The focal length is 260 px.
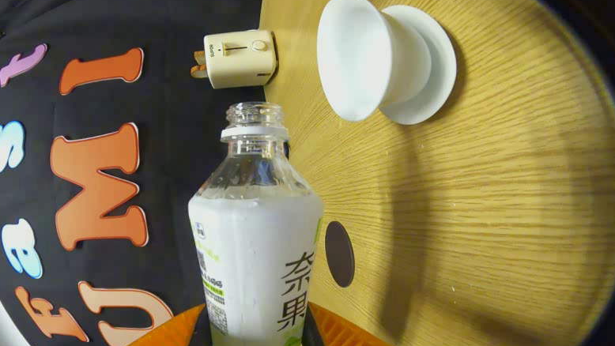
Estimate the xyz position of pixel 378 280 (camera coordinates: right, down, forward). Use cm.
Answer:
(7.6, 11.8, 22.6)

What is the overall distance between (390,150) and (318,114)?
0.579 feet

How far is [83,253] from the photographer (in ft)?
1.555

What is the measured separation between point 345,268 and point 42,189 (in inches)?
34.51

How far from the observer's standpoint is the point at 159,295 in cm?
52.5

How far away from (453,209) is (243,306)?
13.9 centimetres

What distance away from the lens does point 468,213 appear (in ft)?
0.433

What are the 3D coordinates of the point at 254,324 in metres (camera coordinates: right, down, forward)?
(-0.018, 0.070, 0.084)

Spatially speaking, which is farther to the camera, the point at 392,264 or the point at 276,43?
the point at 276,43

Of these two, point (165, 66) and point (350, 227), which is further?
point (165, 66)

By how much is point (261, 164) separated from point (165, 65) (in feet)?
2.345

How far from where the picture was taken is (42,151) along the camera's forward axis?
1.514 feet

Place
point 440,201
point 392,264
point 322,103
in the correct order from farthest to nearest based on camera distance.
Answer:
point 322,103 → point 392,264 → point 440,201

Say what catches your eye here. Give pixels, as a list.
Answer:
- teacup (367,54)
- water bottle (255,259)
- wooden table (499,212)

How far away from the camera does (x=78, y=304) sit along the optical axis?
442 millimetres

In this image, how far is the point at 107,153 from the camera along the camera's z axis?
1.732 feet

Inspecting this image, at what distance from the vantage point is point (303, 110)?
41.9cm

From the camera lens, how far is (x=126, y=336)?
47.1 centimetres
